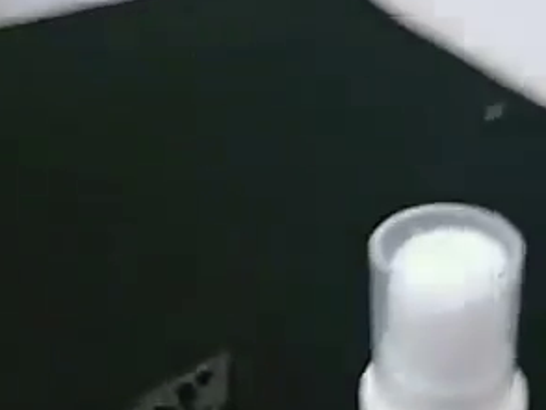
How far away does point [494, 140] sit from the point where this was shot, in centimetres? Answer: 38.0 centimetres
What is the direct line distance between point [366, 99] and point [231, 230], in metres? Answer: 0.112 metres
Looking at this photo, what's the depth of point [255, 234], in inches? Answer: 12.6 inches
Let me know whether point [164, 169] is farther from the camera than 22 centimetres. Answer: yes
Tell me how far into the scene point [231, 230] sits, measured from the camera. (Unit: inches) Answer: 12.6 inches
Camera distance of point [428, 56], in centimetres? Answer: 42.2 centimetres
